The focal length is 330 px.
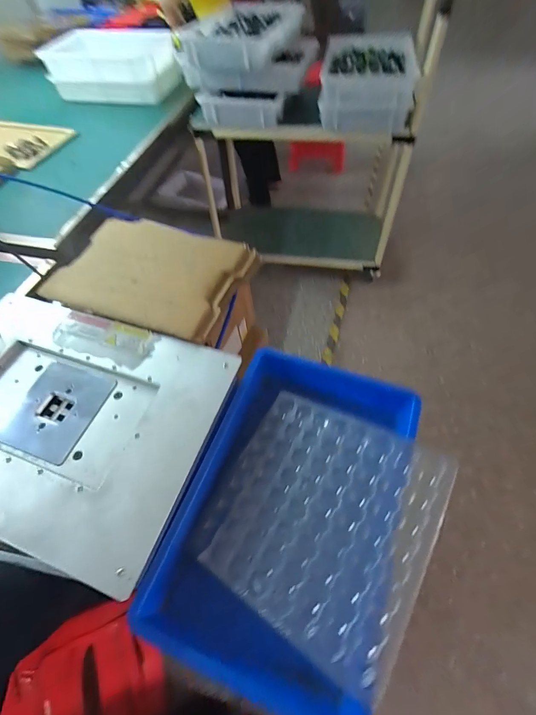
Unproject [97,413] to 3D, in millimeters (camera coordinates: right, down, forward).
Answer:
(-270, 89, 523)

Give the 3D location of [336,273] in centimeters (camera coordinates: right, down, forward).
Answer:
(33.3, -40.5, 160.0)

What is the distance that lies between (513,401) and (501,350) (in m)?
0.198

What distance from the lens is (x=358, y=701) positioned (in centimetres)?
34.1

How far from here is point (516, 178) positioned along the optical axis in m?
1.606

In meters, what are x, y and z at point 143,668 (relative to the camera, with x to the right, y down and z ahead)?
(-0.292, 0.728, 0.776)

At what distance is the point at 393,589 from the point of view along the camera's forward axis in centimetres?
38.2

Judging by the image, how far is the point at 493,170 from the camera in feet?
5.297

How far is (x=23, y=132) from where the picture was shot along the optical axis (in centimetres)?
113.7

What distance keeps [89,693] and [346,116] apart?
160.9 centimetres

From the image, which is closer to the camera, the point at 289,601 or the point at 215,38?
the point at 289,601

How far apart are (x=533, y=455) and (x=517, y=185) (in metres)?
1.345

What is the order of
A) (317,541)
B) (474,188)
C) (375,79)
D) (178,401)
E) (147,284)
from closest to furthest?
(317,541), (178,401), (147,284), (375,79), (474,188)

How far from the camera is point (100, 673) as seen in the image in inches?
26.37

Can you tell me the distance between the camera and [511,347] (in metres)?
1.221

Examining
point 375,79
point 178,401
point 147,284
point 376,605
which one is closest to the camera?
point 376,605

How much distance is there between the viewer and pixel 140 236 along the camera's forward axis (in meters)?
0.711

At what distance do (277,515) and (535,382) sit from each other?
113.6 cm

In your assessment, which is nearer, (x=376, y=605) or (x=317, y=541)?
(x=376, y=605)

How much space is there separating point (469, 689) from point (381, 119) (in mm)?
1624

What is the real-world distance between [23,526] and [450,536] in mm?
1109

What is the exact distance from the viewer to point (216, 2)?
136.0 cm

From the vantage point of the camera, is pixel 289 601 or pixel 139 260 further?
pixel 139 260
